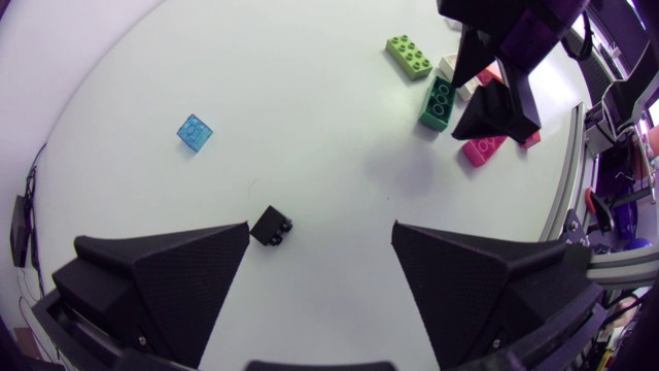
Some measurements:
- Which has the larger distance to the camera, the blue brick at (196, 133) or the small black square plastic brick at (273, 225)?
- That's the blue brick.
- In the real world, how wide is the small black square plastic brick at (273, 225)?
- 2.6 centimeters wide.
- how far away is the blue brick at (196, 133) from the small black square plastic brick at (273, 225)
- Best guess: 13.9 centimeters.
